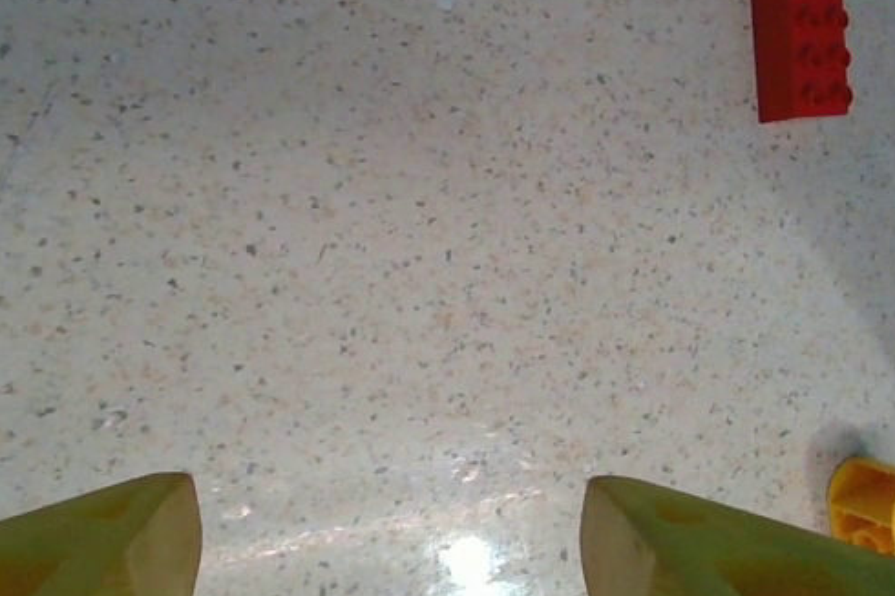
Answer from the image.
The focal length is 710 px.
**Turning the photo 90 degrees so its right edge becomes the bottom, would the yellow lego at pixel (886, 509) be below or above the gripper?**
below

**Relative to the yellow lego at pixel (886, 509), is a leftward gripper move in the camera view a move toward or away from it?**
away from

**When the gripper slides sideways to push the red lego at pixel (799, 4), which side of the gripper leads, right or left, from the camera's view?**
right

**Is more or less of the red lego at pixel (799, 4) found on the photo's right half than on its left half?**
more

